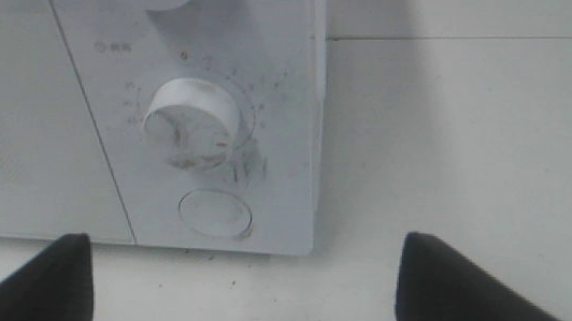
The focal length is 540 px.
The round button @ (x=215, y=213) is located 13.8 cm from the end effector's fingertips.
